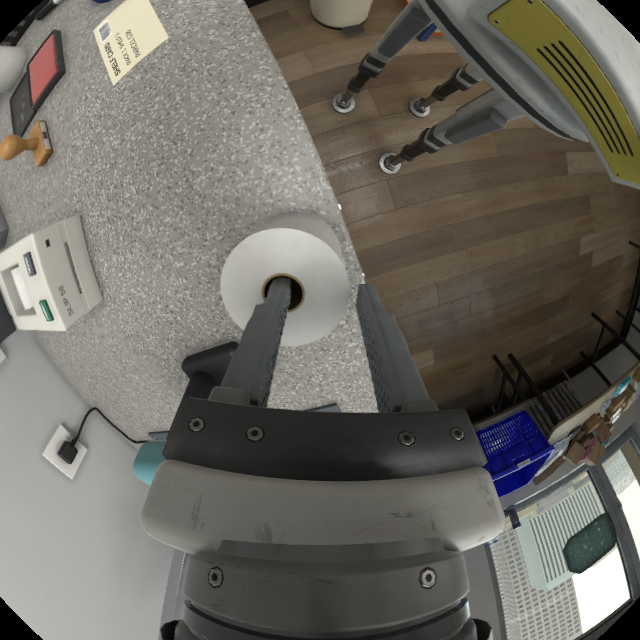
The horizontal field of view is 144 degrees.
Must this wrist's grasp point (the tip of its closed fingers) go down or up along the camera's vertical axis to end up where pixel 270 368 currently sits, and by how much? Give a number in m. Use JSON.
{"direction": "down", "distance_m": 0.038}

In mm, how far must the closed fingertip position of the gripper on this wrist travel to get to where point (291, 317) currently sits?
27

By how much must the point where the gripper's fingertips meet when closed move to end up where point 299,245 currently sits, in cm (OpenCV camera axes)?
(-1.4, -2.5, -2.4)

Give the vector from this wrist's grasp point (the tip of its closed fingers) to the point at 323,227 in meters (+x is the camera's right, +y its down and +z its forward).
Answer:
(0.000, -0.051, 0.014)

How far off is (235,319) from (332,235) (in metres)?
0.095

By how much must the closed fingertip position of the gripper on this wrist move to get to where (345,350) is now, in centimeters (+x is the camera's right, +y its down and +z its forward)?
(2.6, 5.2, 11.5)

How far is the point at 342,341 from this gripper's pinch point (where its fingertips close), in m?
0.118

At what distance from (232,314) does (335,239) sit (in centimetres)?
9.5

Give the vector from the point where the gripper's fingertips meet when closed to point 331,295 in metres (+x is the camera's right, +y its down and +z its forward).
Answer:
(0.005, 0.003, -0.007)

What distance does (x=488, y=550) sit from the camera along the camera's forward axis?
37.43 inches

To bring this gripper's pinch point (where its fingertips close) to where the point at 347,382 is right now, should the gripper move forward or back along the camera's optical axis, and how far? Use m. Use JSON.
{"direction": "forward", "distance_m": 0.142}

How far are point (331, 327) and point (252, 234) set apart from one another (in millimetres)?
80

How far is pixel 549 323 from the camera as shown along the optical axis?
1333 mm

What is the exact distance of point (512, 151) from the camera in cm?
80.9

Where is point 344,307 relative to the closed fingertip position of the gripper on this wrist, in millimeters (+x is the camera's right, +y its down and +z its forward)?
(13, 10, -2)

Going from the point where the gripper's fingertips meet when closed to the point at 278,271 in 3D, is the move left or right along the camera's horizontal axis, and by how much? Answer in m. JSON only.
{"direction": "left", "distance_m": 0.028}

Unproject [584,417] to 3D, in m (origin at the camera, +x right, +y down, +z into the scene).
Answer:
(1.607, 0.592, 0.859)

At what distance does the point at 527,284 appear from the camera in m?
1.187

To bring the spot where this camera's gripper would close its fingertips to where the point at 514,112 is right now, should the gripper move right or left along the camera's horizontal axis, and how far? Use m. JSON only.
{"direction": "right", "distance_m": 0.269}

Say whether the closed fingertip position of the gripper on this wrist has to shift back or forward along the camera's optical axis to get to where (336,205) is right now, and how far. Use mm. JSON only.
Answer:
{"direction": "forward", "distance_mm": 35}
